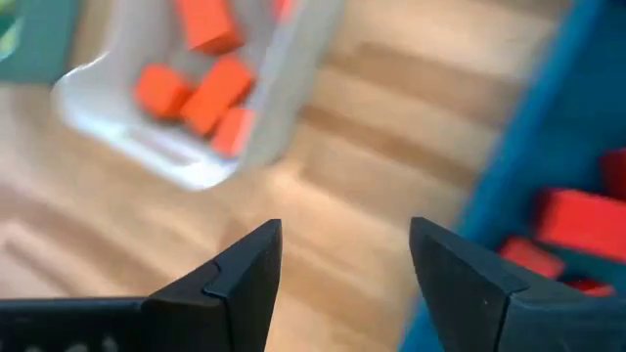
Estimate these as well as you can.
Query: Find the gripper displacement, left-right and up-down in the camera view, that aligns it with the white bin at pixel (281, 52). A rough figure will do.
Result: 31 mm left; 59 mm up
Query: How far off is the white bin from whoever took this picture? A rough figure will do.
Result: 167 mm
